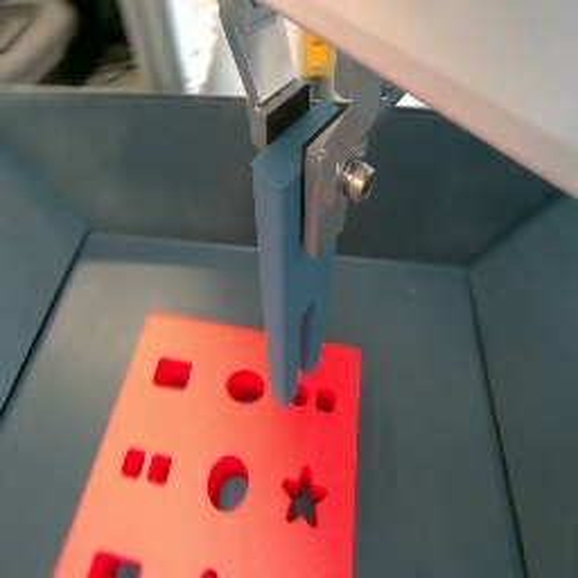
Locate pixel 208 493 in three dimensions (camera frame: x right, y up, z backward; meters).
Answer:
(-0.064, -0.133, -0.303)

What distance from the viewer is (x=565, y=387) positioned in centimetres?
31.8

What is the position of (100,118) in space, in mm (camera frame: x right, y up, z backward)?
(-220, 154, -422)

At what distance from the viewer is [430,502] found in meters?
0.334

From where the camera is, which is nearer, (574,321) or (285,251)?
(285,251)

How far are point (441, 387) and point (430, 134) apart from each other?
0.207 meters

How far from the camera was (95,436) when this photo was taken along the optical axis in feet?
1.218

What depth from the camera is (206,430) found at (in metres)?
0.322

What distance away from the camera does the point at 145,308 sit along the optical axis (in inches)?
17.58

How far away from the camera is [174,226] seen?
1.599ft

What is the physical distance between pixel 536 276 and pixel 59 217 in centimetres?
58.8

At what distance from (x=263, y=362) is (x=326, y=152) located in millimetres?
252

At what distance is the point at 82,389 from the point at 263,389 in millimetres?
213

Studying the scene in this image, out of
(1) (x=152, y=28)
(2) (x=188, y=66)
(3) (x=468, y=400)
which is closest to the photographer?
(3) (x=468, y=400)

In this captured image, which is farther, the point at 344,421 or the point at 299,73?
the point at 299,73

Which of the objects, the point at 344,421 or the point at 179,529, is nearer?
the point at 179,529

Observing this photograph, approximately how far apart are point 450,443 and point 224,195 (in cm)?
33.9

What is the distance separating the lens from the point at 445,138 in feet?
1.215

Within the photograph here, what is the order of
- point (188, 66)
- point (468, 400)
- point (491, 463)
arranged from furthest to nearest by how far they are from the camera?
point (188, 66)
point (468, 400)
point (491, 463)

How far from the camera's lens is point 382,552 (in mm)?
316

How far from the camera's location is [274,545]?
27.8cm

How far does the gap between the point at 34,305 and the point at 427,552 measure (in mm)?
481

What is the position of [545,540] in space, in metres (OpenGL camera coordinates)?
(0.223, -0.161, -0.297)
